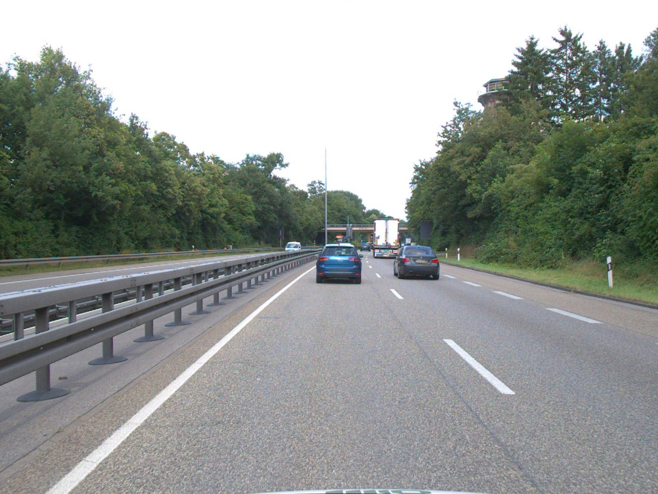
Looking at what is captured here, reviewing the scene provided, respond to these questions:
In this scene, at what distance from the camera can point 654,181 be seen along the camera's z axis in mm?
24061

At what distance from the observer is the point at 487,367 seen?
840 centimetres

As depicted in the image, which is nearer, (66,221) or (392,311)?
(392,311)

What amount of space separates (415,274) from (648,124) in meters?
11.8

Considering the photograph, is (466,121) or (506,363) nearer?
(506,363)

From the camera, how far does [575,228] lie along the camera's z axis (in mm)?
33098

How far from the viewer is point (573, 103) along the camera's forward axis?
6314cm

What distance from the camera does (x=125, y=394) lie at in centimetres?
676

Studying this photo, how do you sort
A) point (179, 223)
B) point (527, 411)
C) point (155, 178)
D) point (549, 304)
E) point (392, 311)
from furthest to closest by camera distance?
point (179, 223)
point (155, 178)
point (549, 304)
point (392, 311)
point (527, 411)

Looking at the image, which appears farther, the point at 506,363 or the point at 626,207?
the point at 626,207

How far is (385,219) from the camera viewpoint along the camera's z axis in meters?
67.7

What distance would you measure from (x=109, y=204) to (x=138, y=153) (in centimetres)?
1798

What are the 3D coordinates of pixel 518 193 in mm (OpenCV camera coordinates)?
(13482, -3639, 46972)

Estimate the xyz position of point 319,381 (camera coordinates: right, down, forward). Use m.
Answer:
(-0.10, 1.43, 7.43)

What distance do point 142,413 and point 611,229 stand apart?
28.8 m

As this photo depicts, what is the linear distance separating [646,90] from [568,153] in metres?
5.75

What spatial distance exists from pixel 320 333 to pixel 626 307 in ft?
31.2

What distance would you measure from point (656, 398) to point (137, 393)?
210 inches

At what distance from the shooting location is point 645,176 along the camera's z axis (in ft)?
77.2

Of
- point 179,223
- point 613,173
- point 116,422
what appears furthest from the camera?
point 179,223

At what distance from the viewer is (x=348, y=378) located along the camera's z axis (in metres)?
7.58

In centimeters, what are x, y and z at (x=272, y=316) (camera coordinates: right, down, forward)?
(-117, 137, 1380)

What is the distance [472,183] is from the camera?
55.5 metres
